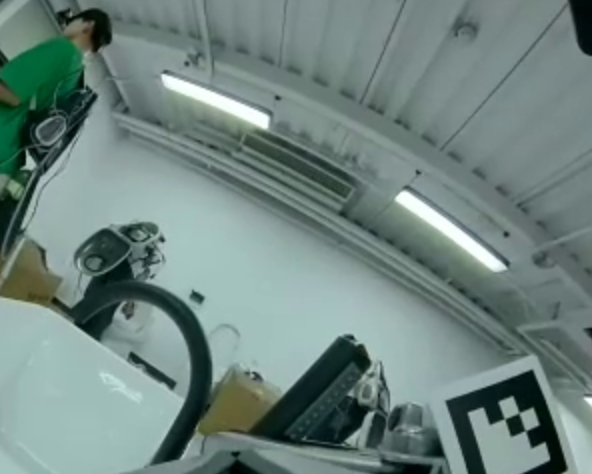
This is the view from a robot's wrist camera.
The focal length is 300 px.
Please report the distance between the lens and the point at (x=165, y=95). Answer in centimetres. Answer in JSON.
=> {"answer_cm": 348}
What's the camera's distance to the point at (x=211, y=191) (centimetres)? Answer in JSON.
=> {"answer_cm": 382}
I'd like to know which is nearer the camera: the point at (x=311, y=113) or the point at (x=271, y=169). Answer in JSON.
=> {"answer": "point at (x=311, y=113)"}
How far is the point at (x=105, y=173) from me, looking through this camera (centimetres)? Answer in JSON.
=> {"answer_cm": 370}
Can you tell how far the point at (x=53, y=93) is from the camera (centimetres)? Answer in JSON.
=> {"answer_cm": 99}
Give me the depth of the point at (x=329, y=131). Answer in centimetres. Answer in JSON.
=> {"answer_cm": 296}
Compute the norm of the vector from the point at (x=165, y=95) to the point at (x=105, y=173). Answer in centimetres. Answer in JSON.
=> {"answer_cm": 135}
how far away is the point at (x=271, y=169) from the point at (x=53, y=93)
Answer in centimetres. Answer in JSON.
=> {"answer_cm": 256}
